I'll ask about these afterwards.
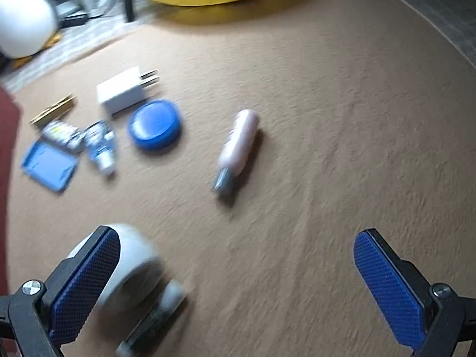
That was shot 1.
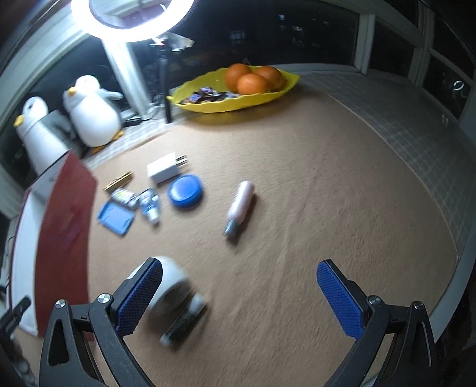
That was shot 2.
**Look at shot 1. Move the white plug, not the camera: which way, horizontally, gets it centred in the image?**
right

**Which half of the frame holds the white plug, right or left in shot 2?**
left

